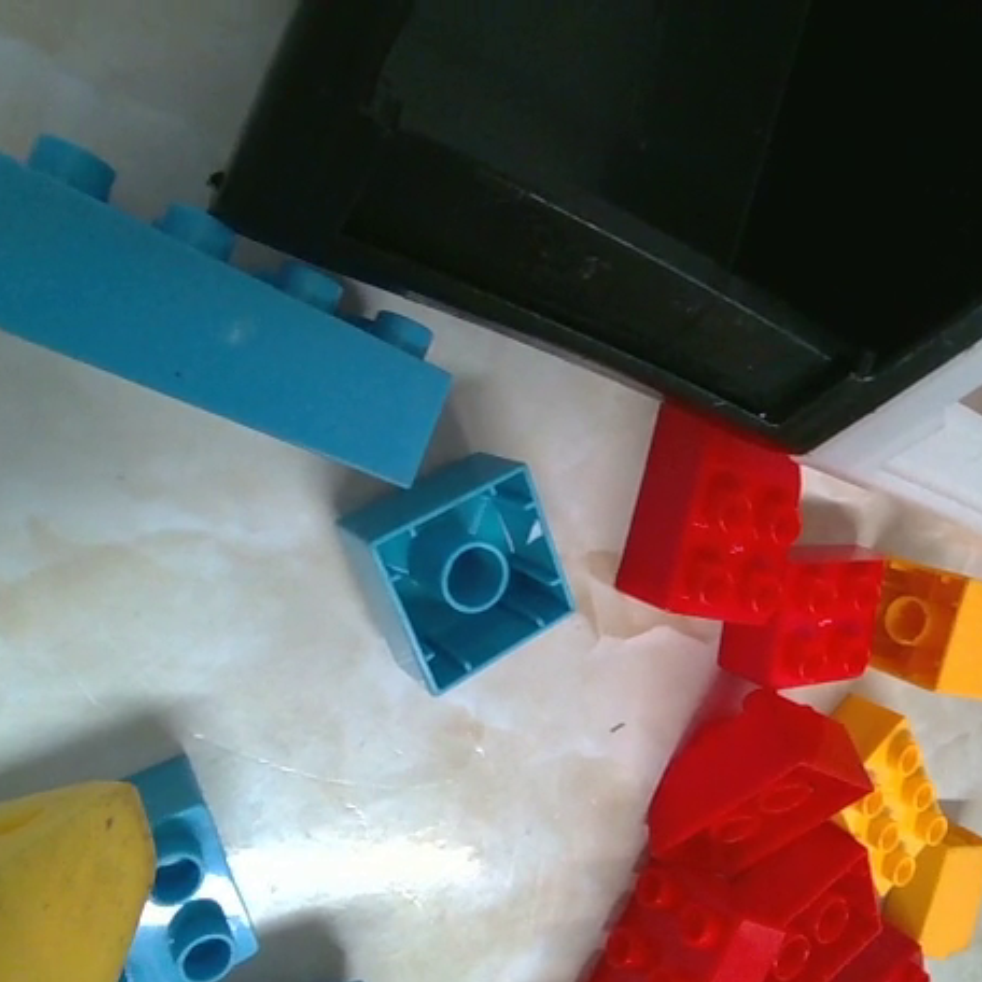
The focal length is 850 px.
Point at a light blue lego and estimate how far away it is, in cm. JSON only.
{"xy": [128, 296], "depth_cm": 10.5}
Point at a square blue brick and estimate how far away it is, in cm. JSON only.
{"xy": [194, 937], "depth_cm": 13.4}
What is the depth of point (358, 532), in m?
0.144
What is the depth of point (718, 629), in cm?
21.6
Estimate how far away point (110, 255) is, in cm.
10.3
